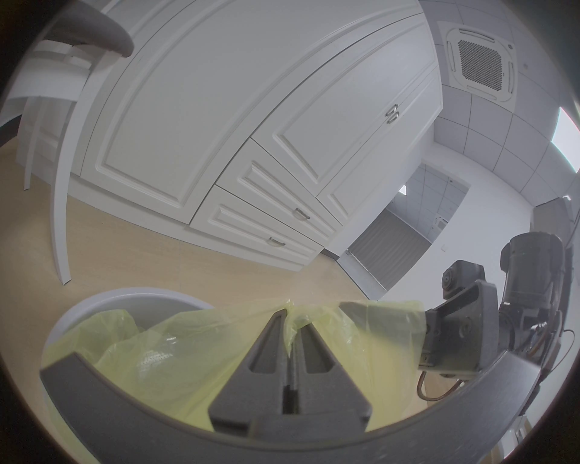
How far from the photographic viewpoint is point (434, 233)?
14.221ft

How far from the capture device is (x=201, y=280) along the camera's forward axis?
0.466m

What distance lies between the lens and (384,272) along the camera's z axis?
549.3cm

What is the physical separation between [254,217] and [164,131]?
1.388 feet

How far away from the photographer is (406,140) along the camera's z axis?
29.71 inches

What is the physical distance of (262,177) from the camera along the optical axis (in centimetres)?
52.3

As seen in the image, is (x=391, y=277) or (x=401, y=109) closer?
(x=401, y=109)

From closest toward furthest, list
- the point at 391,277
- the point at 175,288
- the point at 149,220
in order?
the point at 175,288, the point at 149,220, the point at 391,277

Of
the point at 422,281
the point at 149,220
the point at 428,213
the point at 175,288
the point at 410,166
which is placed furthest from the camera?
the point at 428,213

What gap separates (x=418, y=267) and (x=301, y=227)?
205.0 centimetres

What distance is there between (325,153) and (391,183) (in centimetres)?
207.8

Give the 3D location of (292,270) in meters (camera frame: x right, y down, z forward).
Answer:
(0.021, 0.257, 1.052)

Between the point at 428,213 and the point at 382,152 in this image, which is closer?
the point at 382,152

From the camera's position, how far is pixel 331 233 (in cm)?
97.1

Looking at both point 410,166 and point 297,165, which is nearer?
point 297,165

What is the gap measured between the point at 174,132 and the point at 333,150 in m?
0.560

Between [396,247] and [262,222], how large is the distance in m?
6.692

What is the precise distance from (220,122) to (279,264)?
76.3 centimetres

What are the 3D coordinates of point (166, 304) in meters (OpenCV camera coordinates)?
(-0.135, 0.078, 0.135)

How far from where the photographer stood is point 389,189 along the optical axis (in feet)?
6.965

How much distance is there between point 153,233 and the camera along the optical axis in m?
0.437

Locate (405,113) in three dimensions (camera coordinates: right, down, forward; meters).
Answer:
(0.647, -0.664, 0.610)

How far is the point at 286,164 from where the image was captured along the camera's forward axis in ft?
1.753
